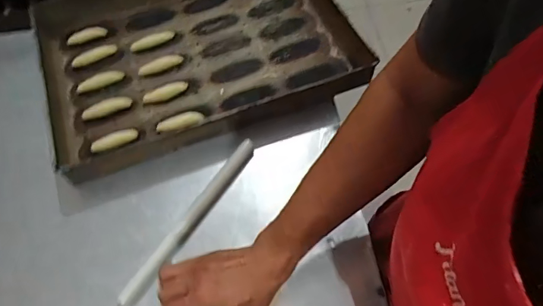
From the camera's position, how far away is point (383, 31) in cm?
203.6

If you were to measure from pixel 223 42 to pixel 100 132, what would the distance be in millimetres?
268

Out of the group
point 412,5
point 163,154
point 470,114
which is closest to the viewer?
point 470,114

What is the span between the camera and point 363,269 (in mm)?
567

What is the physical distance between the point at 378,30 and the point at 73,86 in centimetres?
172.7

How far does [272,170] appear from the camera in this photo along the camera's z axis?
24.85 inches

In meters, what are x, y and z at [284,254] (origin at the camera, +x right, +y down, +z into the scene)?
(0.013, 0.110, 0.465)

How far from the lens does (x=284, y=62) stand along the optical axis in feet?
2.391

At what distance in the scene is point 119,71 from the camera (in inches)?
27.70

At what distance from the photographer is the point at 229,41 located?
75.3cm

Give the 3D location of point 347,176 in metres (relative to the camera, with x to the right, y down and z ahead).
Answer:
(0.080, 0.025, 0.464)

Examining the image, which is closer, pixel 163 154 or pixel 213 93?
pixel 163 154

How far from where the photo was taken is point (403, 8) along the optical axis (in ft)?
6.622

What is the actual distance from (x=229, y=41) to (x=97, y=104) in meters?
0.254

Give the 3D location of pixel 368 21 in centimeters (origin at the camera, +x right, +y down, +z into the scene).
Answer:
(47.8, -65.6, 214.5)

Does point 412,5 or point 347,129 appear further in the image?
point 412,5

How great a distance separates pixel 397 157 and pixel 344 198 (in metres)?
0.070

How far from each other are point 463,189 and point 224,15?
604mm

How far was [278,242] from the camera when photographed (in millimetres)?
469

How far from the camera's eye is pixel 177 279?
48.4cm

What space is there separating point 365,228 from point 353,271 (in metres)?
0.060

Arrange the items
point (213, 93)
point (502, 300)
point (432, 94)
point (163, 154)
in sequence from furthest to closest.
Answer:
1. point (213, 93)
2. point (163, 154)
3. point (432, 94)
4. point (502, 300)

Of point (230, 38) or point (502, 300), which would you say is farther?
point (230, 38)
